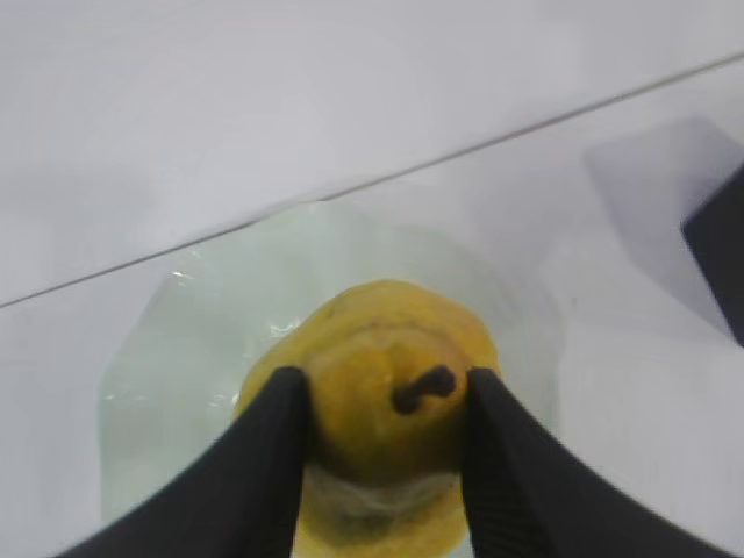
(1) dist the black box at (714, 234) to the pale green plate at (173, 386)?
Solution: approx. 0.291 meters
